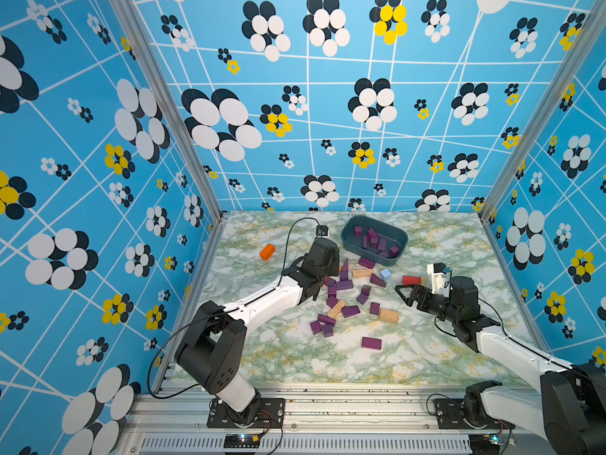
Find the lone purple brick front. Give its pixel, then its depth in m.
(366, 342), 0.871 m
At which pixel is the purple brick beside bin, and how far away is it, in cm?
(362, 261), 106.0 cm
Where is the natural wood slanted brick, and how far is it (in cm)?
(335, 311), 93.4 cm
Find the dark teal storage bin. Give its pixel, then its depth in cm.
(383, 243), 110.9 cm
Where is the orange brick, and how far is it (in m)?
(266, 253), 1.069 m
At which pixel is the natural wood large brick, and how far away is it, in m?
(388, 316), 0.907 m
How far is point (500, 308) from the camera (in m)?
0.955
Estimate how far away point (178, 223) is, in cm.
97.1
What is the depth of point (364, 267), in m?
1.051
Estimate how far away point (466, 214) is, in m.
1.231
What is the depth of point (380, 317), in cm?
91.1
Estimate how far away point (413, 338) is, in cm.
88.7
